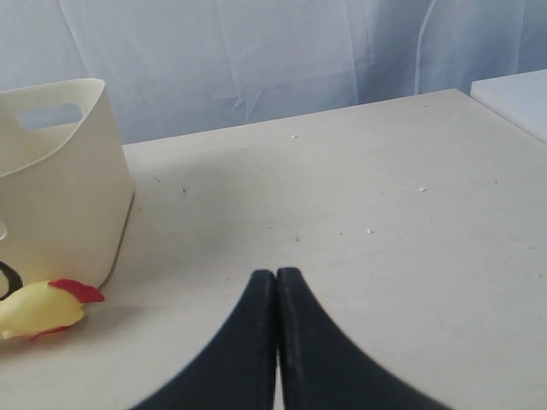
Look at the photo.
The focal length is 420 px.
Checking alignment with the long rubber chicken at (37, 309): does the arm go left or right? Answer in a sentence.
Horizontally, the long rubber chicken at (37, 309) is offset from the gripper to the left.

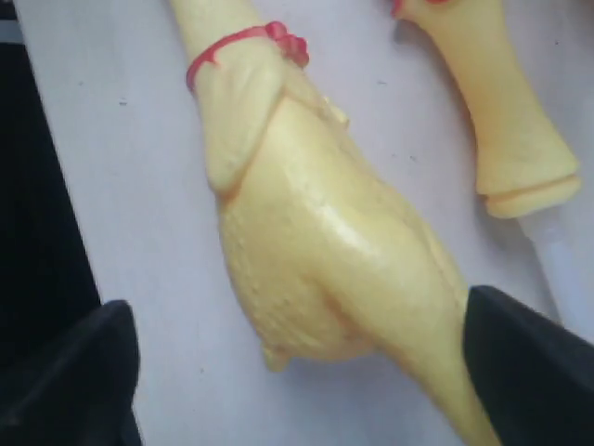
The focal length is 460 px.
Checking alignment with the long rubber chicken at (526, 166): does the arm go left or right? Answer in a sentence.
Horizontally, the long rubber chicken at (526, 166) is offset from the gripper to the right.

